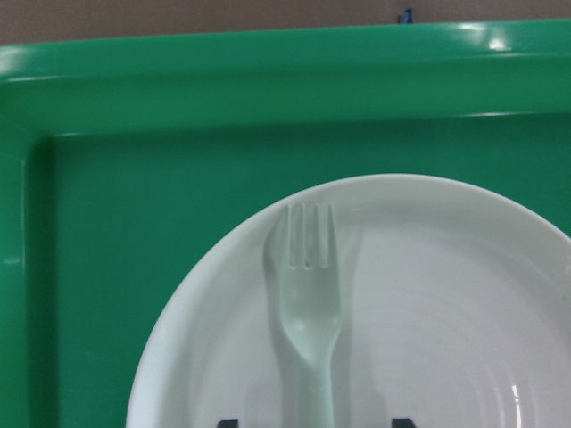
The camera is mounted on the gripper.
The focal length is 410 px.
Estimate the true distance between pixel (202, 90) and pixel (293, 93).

Approx. 3.3 centimetres.

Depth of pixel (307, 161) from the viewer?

Approx. 16.9 centimetres.

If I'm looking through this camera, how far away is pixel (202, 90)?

Approx. 14.9 centimetres.

